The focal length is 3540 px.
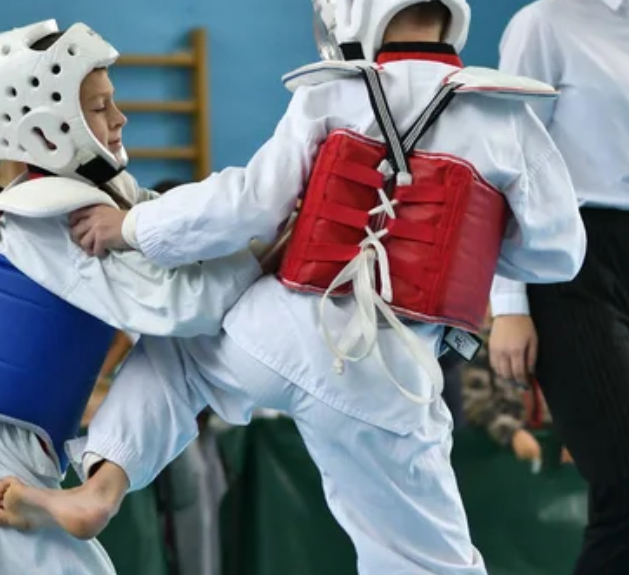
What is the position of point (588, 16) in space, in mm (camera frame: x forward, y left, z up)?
(7997, -618, 612)

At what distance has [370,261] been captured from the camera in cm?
619

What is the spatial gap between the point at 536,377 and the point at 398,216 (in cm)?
178

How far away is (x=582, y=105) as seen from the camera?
7.82 metres

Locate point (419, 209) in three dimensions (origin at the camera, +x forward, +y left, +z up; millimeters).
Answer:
(6217, -185, 137)

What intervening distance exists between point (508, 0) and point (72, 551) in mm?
16113

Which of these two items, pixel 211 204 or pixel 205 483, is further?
pixel 205 483

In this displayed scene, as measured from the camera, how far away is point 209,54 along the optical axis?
2179 cm

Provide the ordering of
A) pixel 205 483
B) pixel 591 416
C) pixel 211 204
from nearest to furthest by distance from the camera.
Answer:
pixel 211 204 → pixel 591 416 → pixel 205 483

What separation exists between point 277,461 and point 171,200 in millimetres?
5853

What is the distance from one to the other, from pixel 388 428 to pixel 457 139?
0.53 m

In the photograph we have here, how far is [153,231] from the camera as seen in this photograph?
624cm

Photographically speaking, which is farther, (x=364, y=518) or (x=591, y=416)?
(x=591, y=416)

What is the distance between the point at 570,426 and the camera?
25.2 ft

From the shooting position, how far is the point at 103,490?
6.34m

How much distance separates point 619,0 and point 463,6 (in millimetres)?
1421

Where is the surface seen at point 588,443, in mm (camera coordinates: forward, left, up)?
(7586, -586, -335)

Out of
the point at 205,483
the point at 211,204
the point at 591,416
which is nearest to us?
the point at 211,204

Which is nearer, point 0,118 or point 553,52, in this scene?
point 0,118

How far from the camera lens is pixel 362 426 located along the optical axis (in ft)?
20.5

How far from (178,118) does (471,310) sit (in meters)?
15.6

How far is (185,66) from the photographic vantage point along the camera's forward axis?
21.9m

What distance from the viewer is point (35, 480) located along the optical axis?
663 cm
